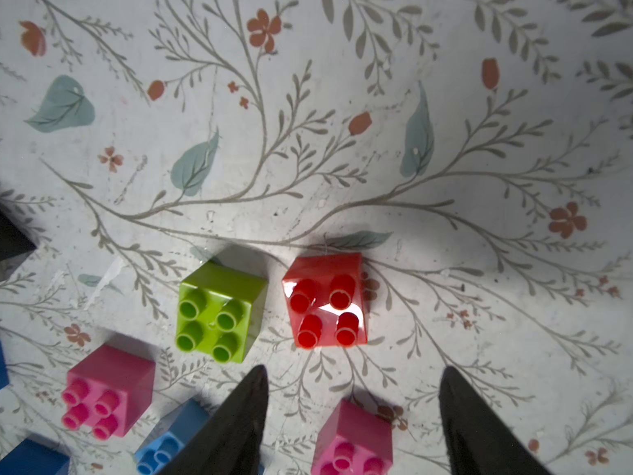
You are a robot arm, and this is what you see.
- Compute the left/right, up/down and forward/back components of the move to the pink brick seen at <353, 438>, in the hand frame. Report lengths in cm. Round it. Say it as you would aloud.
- left: zero centimetres; down: six centimetres; forward: one centimetre
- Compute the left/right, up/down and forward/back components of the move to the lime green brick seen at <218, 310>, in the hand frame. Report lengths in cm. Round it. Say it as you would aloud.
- left: six centimetres; up: zero centimetres; forward: three centimetres
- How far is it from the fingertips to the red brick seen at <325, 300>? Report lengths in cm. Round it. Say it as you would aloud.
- three centimetres
